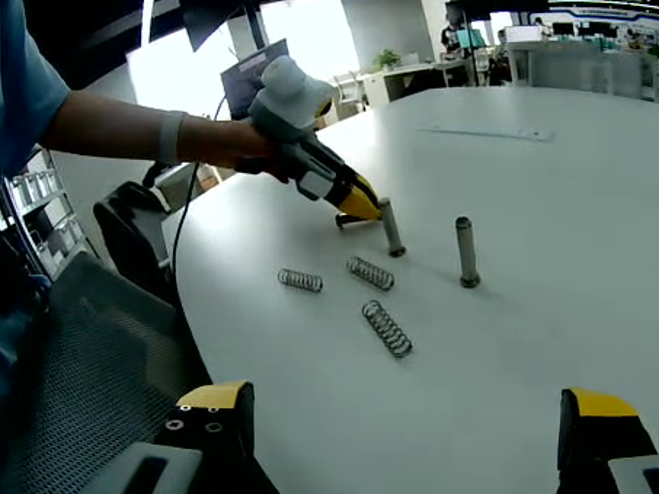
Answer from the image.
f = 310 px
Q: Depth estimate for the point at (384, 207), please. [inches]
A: 10.8 in from the camera.
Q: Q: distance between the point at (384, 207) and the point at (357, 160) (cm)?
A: Close to 30.7 cm.
